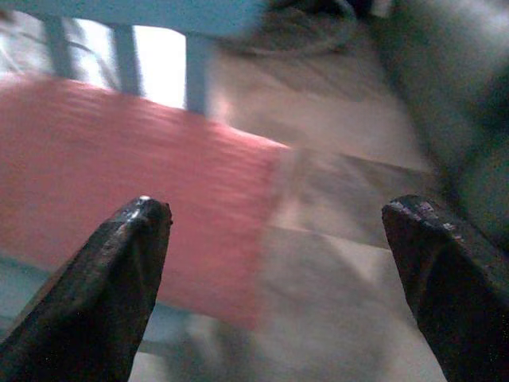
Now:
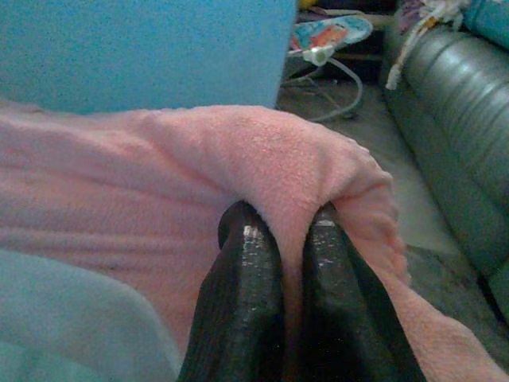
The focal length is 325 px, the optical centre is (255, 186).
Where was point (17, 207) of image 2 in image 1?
out of view
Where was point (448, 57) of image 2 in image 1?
out of view
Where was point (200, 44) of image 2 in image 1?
out of view
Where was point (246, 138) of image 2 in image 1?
moved
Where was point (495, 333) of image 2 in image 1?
hidden
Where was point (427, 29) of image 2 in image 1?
out of view
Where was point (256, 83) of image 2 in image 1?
out of view
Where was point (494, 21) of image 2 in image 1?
out of view
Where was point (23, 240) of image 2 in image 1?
out of view
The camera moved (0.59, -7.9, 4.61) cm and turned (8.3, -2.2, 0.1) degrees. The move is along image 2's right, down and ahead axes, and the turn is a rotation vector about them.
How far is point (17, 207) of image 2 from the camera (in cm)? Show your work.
In image 1: out of view, so can't triangulate
Depth by eye ≈ 10.4 cm
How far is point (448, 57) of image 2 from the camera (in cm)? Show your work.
In image 1: out of view, so can't triangulate
Depth by eye ≈ 84.1 cm
